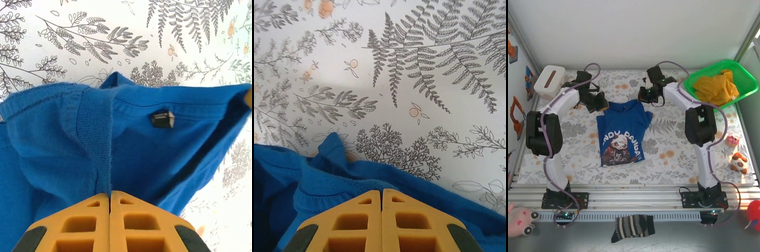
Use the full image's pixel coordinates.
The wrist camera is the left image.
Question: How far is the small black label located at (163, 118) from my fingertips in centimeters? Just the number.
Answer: 9.7

